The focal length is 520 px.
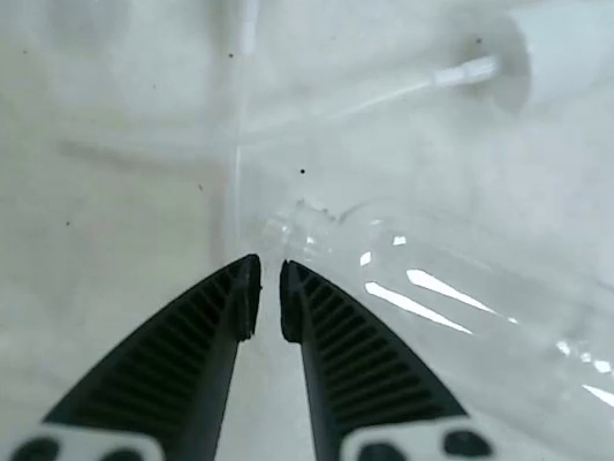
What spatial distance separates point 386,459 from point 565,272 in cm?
10.3

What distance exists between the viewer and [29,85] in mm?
129

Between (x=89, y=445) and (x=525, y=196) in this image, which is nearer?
(x=89, y=445)

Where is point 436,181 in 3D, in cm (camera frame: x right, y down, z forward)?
(3.5, -1.3, 14.3)

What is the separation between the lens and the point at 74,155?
0.441 feet

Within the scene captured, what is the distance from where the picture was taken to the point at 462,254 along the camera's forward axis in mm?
151

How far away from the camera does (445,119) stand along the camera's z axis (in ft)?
0.445

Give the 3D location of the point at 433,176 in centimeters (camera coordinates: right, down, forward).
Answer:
(3.5, -1.5, 14.2)

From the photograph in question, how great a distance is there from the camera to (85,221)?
14.0cm

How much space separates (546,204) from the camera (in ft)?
0.473

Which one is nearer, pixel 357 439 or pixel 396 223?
pixel 357 439

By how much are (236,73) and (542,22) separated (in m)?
0.077

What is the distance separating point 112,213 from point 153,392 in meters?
0.065

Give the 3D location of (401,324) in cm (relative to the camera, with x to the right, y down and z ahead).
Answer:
(2.8, 2.8, 15.6)

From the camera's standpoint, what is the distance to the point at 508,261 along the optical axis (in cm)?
15.2

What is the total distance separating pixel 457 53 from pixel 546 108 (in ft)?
0.092

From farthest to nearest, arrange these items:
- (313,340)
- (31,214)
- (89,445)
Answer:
(31,214) → (313,340) → (89,445)

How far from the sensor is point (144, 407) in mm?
87

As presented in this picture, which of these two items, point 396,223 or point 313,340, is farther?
point 396,223

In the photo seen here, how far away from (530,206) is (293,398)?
8.9 cm

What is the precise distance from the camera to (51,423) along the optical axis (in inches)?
3.13

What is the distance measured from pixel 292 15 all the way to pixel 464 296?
0.093m

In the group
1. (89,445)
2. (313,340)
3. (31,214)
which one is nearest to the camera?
(89,445)
